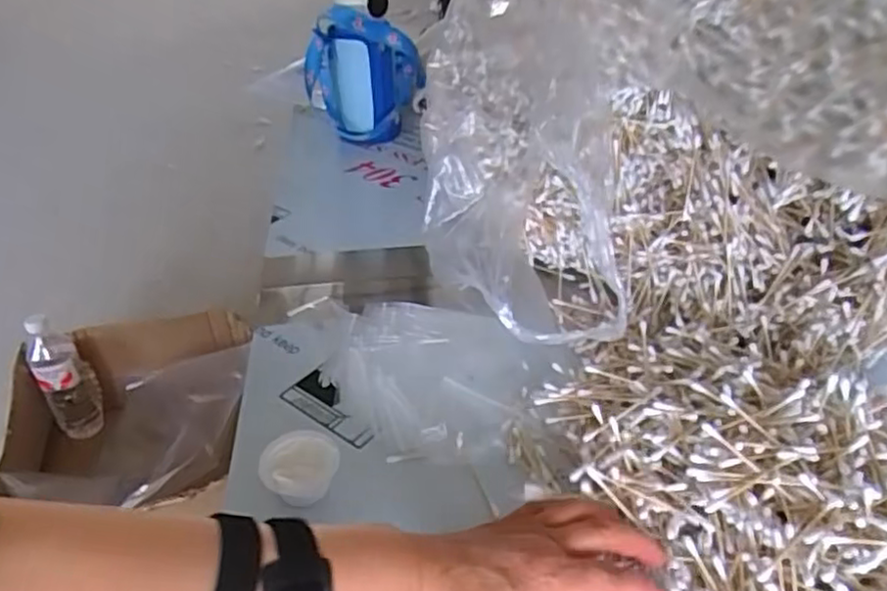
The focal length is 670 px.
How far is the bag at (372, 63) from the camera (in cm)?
94.3
